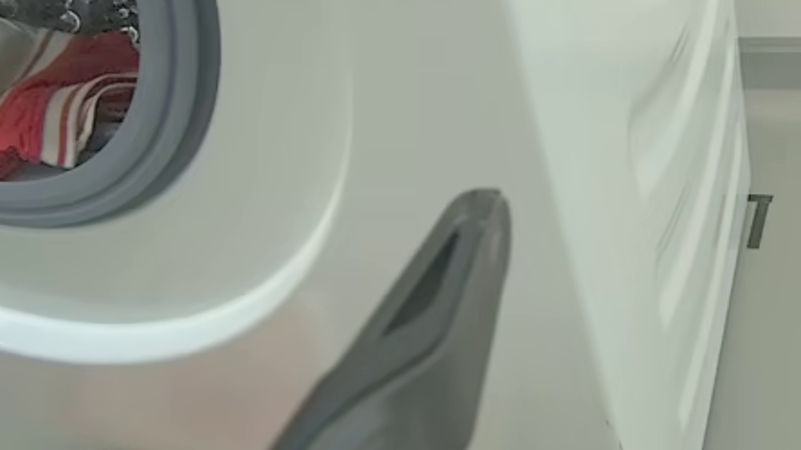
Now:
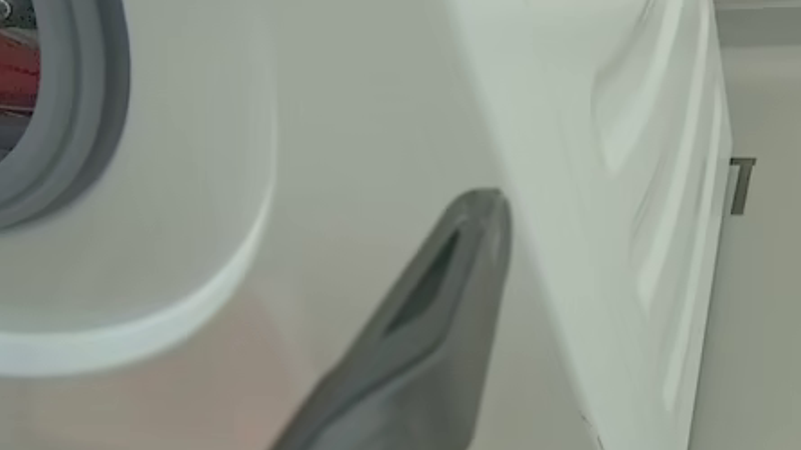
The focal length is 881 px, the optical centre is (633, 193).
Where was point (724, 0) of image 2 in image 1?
[749, 43]
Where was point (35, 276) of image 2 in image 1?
[104, 269]
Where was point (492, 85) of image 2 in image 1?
[547, 109]
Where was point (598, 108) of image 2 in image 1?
[634, 137]
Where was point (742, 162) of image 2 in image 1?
[759, 199]
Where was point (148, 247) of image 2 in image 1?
[215, 246]
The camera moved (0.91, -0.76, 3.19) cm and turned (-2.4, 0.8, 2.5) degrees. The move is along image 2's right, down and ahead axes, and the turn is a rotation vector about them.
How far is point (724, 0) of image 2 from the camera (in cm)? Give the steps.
In image 1: (749, 43)
Lens distortion: small
Corrected for the turn = (749, 43) rotated by (2.4, -0.8, -2.5) degrees = (730, 0)
Shift in x = 730 - 724 = 6 px, too small to triangulate
Estimated depth: about 94.3 cm
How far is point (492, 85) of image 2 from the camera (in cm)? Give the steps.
In image 1: (547, 109)
Lens distortion: small
Corrected for the turn = (547, 109) rotated by (2.4, -0.8, -2.5) degrees = (530, 76)
Shift in x = 530 - 492 = 38 px
Pixels from centre = 530 - 633 = -103 px
Depth = (focal length * move right - pixels from centre * move ahead) / shift = (881 * 0.91 - (-103) * 3.19) / 38 = (801.71 - (-328.57)) / 38 = 1130.28 / 38 = 29.7 cm
